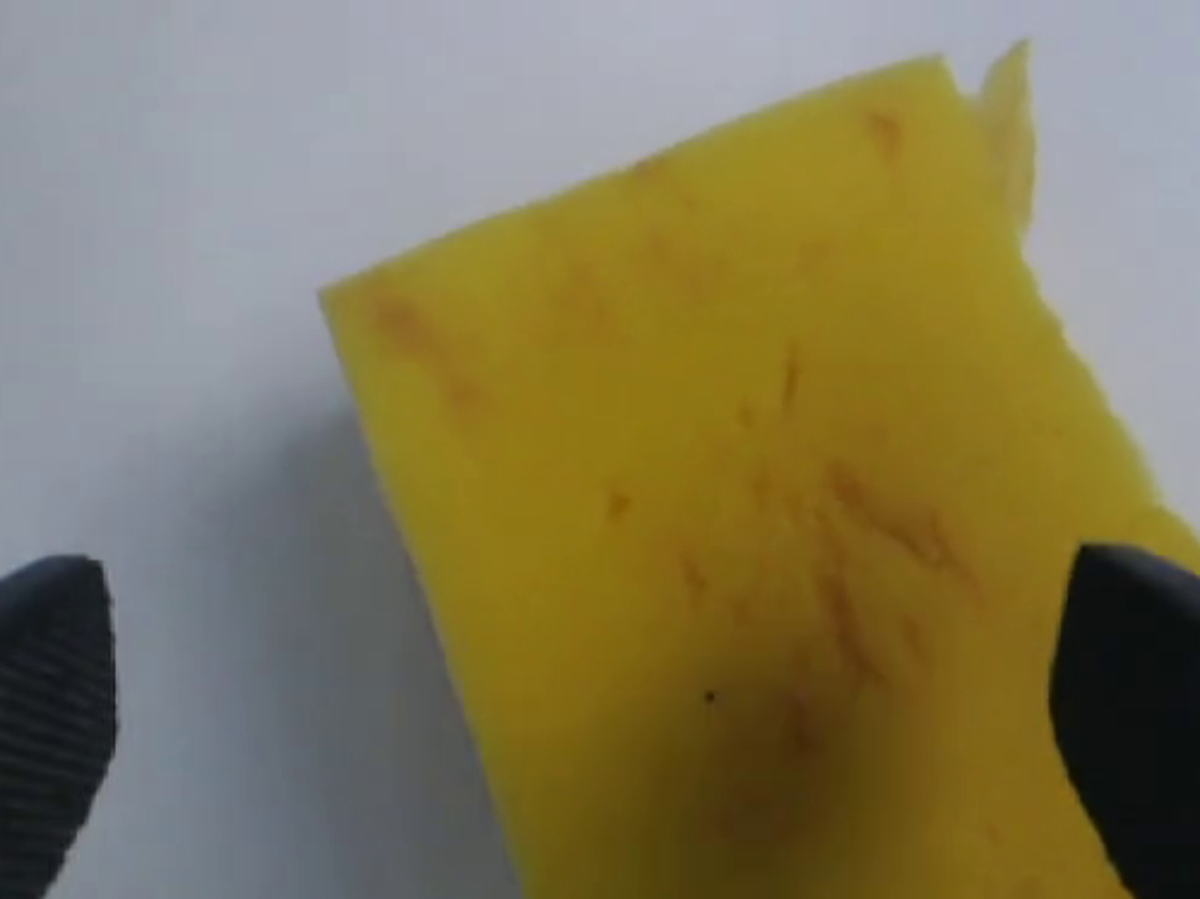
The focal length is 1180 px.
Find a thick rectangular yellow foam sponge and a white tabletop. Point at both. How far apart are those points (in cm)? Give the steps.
Thick rectangular yellow foam sponge: at (773, 568), depth ≈ 15.3 cm
White tabletop: at (174, 133), depth ≈ 24.5 cm
Offset in the image plane ≈ 13.1 cm
Depth offset = 24.5 − 15.3 = 9.2 cm
Total distance = √(offset in the image plane² + depth offset²) = √(13.1² + 9.2²) = 16.0 cm
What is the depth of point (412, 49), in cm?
24.3
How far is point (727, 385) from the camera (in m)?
0.158
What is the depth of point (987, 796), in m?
0.145
